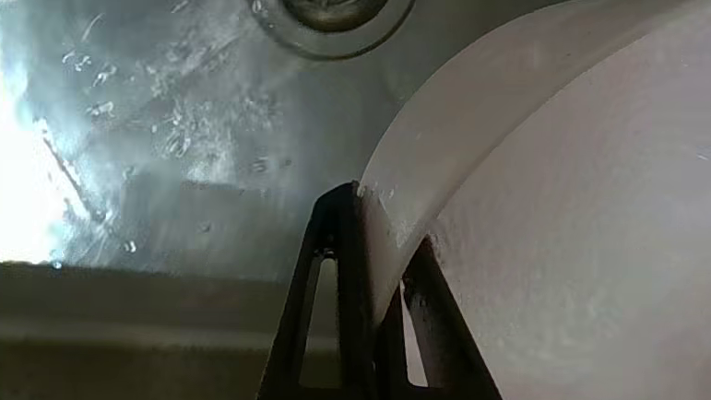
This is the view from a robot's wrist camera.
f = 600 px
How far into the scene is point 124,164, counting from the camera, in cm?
Its depth is about 36.3cm.

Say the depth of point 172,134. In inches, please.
Roughly 14.6in from the viewpoint.

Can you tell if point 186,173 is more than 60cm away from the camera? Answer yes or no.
no

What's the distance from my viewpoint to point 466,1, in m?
0.418m.

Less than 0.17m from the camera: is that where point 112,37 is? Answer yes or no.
no

